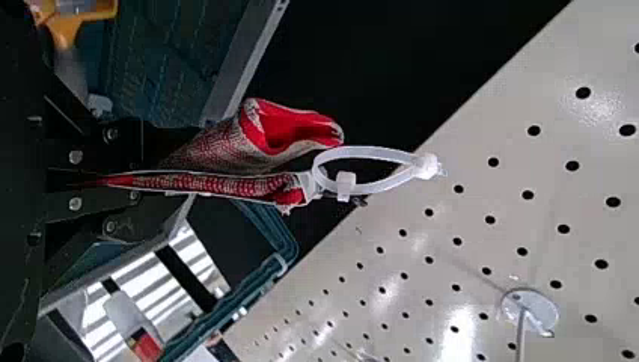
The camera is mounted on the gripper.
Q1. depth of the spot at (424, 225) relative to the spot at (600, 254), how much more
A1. 0.055 m

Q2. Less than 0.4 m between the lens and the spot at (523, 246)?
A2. yep

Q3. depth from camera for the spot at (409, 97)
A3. 0.244 m

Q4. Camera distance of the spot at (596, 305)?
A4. 0.209 m

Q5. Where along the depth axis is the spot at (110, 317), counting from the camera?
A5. 0.379 m

